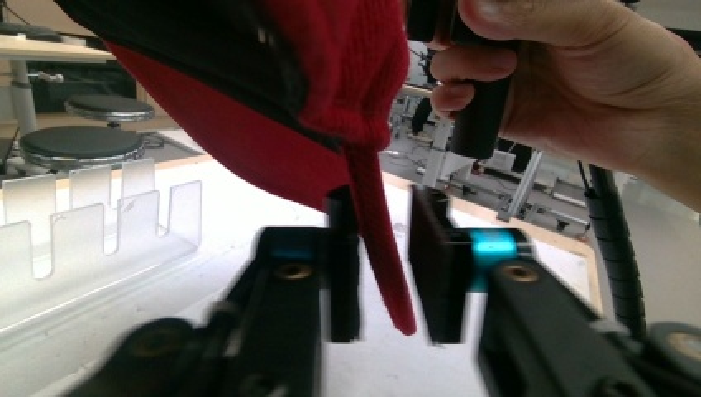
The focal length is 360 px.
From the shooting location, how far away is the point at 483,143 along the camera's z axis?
0.675ft

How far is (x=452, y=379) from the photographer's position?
0.240 metres

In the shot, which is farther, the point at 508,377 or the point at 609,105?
the point at 609,105

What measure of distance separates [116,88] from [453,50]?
263.3 cm

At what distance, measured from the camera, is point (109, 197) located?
0.293 m

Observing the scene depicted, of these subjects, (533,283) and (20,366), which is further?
(20,366)

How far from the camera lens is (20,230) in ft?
0.655

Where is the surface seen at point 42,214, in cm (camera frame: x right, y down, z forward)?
(-22.0, 1.1, 25.3)

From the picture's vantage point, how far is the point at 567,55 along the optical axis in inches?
6.54

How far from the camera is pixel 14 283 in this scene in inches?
8.12

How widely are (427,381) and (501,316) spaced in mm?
197

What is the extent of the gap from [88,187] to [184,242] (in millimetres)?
83

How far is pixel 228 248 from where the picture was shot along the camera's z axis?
0.333 m

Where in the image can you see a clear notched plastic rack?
(100, 215)

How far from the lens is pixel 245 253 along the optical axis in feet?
1.086

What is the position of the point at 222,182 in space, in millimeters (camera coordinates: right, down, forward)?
(-167, -21, 465)

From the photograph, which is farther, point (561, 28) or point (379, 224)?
point (561, 28)
